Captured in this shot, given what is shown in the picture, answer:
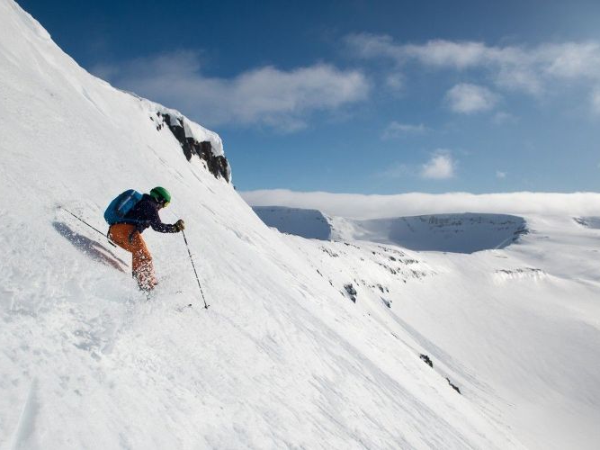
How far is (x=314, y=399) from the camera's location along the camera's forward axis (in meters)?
6.32

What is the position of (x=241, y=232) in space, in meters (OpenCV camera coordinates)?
(-3.21, 0.42, 19.05)

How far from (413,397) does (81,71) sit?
27.2 m

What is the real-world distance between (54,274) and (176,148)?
94.0ft

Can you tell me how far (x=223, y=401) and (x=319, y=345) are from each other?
4.68 metres

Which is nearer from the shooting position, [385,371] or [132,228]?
[132,228]

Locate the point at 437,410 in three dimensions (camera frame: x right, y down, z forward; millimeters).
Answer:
(4520, 6118, 11641)

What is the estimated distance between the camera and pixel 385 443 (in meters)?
6.61

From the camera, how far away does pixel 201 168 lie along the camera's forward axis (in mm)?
34484

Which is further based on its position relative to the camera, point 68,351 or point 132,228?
point 132,228

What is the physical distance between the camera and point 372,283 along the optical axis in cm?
7397

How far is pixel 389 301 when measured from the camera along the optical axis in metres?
69.5

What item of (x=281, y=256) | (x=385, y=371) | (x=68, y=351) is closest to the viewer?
(x=68, y=351)

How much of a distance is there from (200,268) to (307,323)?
11.6 feet

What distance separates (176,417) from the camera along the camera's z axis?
4085 mm

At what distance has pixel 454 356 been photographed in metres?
56.5

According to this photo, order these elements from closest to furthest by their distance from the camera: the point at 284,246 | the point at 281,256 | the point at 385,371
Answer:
the point at 385,371, the point at 281,256, the point at 284,246

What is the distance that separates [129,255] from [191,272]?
1.43m

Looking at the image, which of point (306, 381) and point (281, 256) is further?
point (281, 256)

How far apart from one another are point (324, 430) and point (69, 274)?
183 inches

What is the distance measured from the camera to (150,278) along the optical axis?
22.2ft

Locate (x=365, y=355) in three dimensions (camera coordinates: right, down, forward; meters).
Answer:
(2.12, 4.26, 11.44)

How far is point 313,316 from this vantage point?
1163 centimetres
